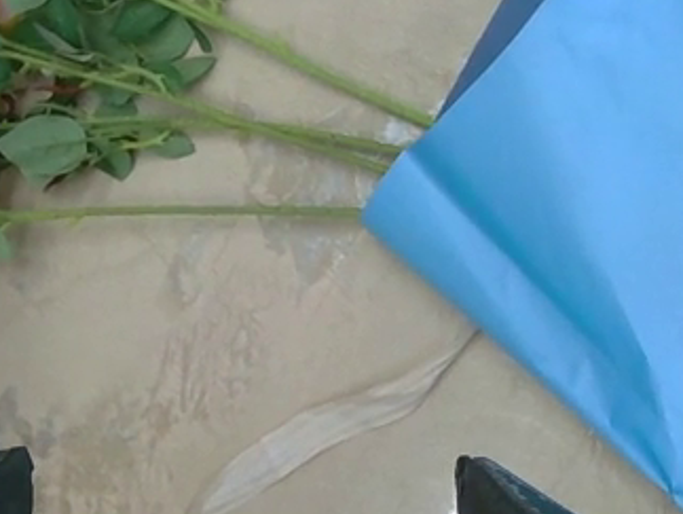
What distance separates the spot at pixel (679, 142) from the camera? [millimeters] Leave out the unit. 387
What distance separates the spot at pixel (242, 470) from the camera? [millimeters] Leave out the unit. 453
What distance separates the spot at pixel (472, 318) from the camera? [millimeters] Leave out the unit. 390
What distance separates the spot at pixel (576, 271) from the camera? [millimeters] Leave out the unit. 386
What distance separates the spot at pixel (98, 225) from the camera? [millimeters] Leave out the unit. 510
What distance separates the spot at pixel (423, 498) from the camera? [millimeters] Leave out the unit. 416
